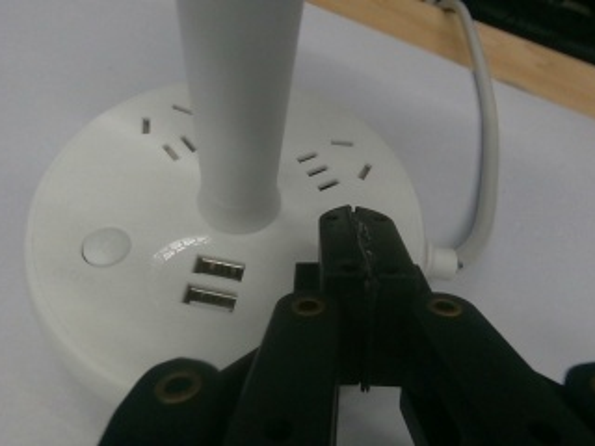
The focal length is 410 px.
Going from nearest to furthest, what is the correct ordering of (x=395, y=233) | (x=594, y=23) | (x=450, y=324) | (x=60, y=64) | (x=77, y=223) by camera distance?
(x=450, y=324) < (x=395, y=233) < (x=77, y=223) < (x=60, y=64) < (x=594, y=23)

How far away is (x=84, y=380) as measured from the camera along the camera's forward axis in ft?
0.316

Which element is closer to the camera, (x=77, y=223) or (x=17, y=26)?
(x=77, y=223)

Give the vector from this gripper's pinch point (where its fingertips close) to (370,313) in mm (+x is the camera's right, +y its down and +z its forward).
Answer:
(1, 11, -36)

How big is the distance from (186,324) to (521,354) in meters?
0.113

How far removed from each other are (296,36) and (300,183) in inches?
2.21

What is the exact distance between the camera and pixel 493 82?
8.78 inches

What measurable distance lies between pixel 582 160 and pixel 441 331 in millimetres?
185

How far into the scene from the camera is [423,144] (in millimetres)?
188

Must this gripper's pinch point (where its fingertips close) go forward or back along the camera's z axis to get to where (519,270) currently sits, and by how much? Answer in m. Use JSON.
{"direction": "forward", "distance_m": 0.043}

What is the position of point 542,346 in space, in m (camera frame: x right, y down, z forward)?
(0.086, 0.044, 0.139)

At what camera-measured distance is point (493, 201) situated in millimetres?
165

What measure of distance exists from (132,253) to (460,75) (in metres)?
0.199

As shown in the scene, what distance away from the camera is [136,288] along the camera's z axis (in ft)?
0.340

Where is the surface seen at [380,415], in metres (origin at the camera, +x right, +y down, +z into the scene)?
(0.024, 0.055, 0.114)

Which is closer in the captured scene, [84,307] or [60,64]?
[84,307]

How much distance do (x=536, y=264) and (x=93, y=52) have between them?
21.8cm

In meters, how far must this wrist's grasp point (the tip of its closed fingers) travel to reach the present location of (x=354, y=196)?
0.022

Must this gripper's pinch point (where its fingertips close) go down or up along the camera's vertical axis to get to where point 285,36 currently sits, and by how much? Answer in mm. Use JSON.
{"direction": "up", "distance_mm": 40}

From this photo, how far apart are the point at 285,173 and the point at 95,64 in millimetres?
122

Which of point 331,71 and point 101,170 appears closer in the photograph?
point 101,170

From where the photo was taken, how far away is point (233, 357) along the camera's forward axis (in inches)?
3.83

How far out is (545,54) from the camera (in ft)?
0.943

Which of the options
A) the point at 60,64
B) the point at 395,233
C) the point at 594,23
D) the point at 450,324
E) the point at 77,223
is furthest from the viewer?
the point at 594,23

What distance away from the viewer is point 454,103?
0.683ft

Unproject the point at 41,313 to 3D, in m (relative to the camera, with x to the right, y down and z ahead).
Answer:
(-0.061, 0.022, 0.099)

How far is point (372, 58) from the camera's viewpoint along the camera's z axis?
0.220 m
